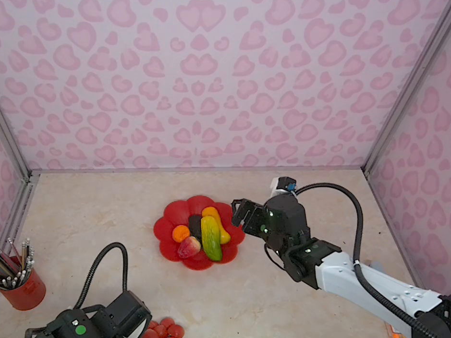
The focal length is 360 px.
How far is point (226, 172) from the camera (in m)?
1.23
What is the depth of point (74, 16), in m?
0.89
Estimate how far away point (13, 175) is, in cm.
121.5
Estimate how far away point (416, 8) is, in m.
0.88
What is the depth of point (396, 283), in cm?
52.2
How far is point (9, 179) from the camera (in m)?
1.19
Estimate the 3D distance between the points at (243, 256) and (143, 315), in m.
0.48
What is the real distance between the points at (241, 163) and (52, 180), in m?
0.65
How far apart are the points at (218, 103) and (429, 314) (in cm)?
78.8
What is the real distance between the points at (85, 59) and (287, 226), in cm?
69.3
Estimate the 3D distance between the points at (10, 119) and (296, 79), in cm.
86.2
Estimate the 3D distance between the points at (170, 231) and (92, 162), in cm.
41.2
